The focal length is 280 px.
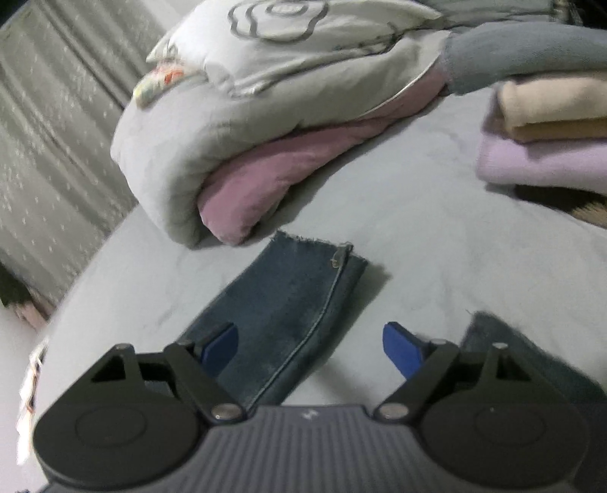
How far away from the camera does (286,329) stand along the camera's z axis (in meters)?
0.205

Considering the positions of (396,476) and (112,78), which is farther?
(112,78)

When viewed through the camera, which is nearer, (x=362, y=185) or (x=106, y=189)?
(x=362, y=185)

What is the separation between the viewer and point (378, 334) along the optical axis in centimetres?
18.1

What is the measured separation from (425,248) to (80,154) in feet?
7.738

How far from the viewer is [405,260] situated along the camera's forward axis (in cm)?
20.5

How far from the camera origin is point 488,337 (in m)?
0.129

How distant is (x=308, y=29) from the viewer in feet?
0.862

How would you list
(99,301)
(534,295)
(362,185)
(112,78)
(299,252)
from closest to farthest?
(534,295) → (299,252) → (362,185) → (99,301) → (112,78)

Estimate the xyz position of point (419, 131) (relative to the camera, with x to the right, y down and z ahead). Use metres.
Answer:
(0.135, -0.162, 0.302)

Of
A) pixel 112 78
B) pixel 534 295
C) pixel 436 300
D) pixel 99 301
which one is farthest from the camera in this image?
pixel 112 78

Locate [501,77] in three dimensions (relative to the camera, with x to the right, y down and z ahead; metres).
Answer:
(0.112, -0.109, 0.109)

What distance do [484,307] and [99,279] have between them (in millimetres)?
972

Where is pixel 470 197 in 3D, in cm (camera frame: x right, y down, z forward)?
(13.3, -5.4, 20.4)

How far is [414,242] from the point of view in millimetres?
210

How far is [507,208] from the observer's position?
0.177 meters

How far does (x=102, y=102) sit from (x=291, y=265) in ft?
7.377

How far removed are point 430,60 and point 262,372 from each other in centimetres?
43.3

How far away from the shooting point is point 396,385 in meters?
0.153

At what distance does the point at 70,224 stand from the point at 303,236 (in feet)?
7.721

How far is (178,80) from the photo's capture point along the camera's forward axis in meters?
0.350

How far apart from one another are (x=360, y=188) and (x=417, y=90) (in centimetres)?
17.6
